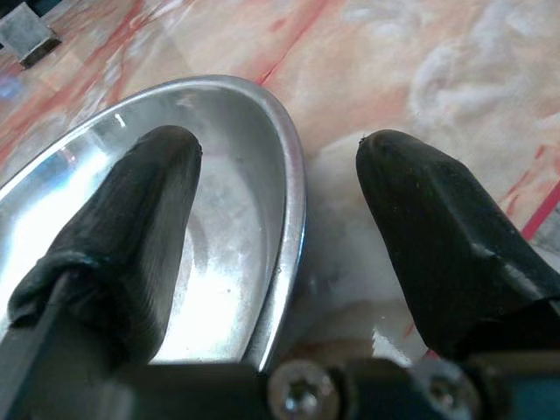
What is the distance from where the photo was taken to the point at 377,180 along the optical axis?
0.288 ft

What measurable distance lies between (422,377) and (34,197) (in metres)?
0.20

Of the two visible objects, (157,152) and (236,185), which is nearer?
(157,152)

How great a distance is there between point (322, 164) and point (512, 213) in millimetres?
63

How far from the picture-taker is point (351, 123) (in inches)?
5.60

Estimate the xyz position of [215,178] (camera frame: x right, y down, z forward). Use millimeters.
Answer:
(-27, -11, 156)

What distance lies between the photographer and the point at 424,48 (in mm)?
154

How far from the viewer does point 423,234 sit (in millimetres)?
68

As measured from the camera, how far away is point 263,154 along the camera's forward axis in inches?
5.27

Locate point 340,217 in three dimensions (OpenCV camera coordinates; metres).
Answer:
(0.021, 0.005, 0.118)

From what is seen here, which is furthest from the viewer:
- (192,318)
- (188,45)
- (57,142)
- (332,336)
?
(188,45)

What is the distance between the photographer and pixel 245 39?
23.1cm

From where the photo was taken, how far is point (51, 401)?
0.160 ft

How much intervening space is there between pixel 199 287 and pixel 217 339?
22 mm

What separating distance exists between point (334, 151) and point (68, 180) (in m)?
0.14

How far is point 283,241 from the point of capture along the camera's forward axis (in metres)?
0.09

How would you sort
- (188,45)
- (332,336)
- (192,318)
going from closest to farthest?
(332,336)
(192,318)
(188,45)

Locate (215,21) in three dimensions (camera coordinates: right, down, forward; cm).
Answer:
(-4.8, -14.1, 27.7)

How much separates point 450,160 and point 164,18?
0.34 meters

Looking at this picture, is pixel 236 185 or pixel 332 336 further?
pixel 236 185

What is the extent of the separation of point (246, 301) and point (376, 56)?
0.406 feet

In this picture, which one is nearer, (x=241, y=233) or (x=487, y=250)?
(x=487, y=250)

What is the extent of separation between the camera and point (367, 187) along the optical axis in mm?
96
